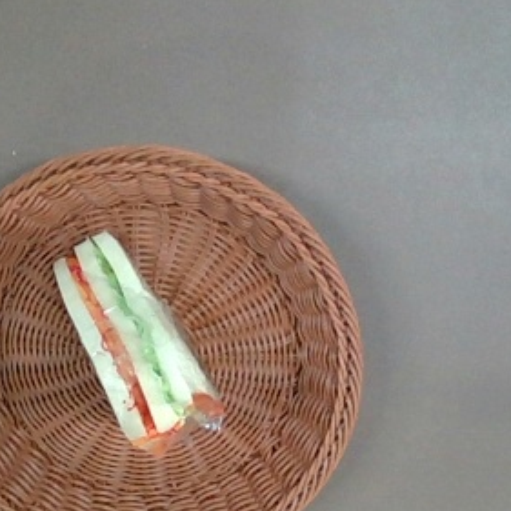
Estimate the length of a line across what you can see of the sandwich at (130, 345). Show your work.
Physical size ≈ 5.6 cm
Edges: (95, 367), (173, 320)
Size in pixels = √((173 - 95)² + (367 - 320)²) = 91 px
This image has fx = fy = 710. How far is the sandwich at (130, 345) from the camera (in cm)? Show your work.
Distance = focal length × physical size / size in pixels = 710 × 5.6 / 91 = 43.7 cm
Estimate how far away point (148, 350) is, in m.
0.43
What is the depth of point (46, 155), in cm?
49.3
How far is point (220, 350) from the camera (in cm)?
50.7
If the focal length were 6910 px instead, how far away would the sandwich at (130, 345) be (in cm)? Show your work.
Distance = focal length × physical size / size in pixels = 6910 × 5.6 / 91 = 425.2 cm
